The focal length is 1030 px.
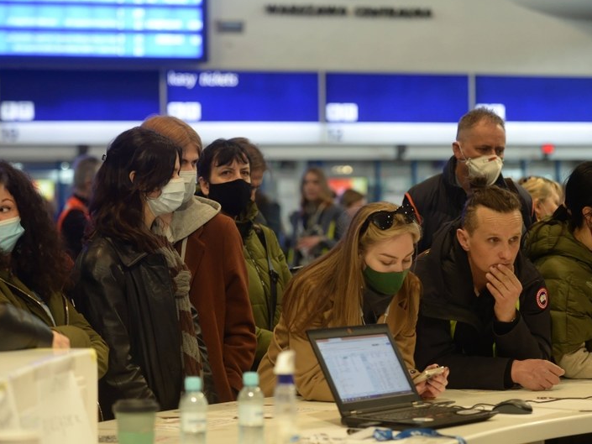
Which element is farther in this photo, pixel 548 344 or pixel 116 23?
pixel 116 23

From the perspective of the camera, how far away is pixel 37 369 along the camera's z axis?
2.17 meters

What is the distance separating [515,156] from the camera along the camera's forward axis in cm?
816

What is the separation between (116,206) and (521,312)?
1.49 m

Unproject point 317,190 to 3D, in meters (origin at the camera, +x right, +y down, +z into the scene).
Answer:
(0.15, -0.21, 6.99)

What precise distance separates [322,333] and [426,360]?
2.49 ft

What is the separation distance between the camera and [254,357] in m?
3.91

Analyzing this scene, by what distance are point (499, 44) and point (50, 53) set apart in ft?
11.5

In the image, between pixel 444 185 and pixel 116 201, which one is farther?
pixel 444 185

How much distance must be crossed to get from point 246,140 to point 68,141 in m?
3.03

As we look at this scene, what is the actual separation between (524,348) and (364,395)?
0.85m

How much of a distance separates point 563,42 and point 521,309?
5.17 meters

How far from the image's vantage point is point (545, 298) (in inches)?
145

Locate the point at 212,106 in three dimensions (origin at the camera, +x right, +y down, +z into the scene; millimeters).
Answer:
(-615, -849, 7539)

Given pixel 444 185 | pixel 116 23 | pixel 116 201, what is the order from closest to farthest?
pixel 116 201, pixel 444 185, pixel 116 23

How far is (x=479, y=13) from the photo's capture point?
8.21 metres

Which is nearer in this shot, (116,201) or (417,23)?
(116,201)

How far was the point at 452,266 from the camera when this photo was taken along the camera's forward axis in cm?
368

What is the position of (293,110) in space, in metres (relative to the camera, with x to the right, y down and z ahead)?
(-0.02, -0.83, 7.68)

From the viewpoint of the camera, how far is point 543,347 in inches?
145

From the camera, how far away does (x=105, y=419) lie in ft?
10.6

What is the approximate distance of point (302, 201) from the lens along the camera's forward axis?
711 centimetres

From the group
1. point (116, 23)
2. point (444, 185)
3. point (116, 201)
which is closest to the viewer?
point (116, 201)
